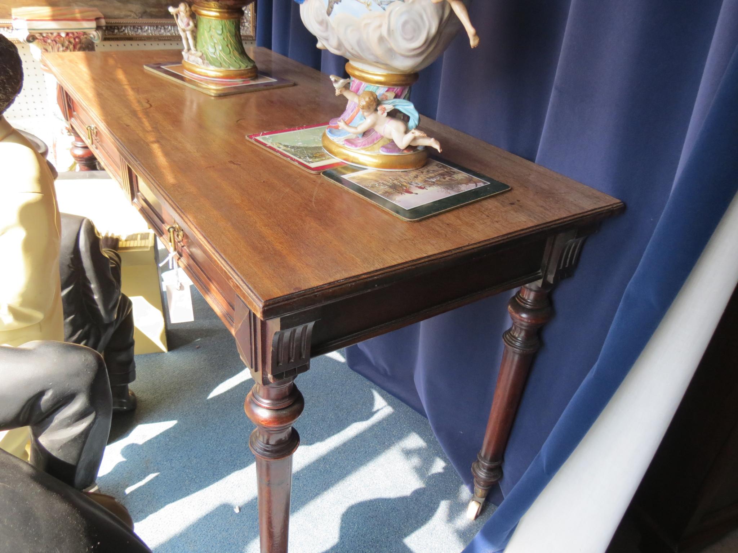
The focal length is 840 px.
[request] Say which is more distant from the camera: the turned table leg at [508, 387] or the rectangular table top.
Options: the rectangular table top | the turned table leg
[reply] the turned table leg
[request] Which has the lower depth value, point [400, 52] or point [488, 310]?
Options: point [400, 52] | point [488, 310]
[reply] point [400, 52]
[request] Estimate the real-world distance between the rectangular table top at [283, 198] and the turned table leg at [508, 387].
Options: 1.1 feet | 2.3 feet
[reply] 2.3 feet
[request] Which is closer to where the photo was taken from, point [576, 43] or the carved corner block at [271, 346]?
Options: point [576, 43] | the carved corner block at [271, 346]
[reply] the carved corner block at [271, 346]
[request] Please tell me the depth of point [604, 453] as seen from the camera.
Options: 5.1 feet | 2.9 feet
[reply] 5.1 feet
